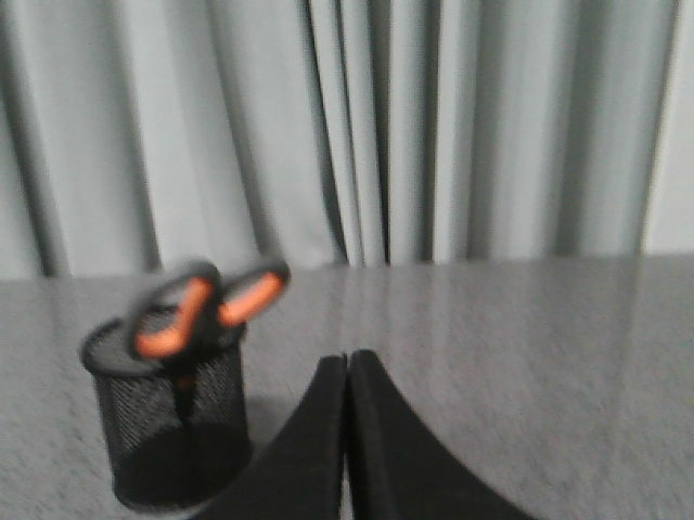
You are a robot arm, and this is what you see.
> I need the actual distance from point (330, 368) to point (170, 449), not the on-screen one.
218 mm
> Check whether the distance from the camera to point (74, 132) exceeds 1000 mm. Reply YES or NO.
NO
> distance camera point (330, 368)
104 mm
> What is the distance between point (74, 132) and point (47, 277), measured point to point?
207 mm
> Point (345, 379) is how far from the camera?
99 mm
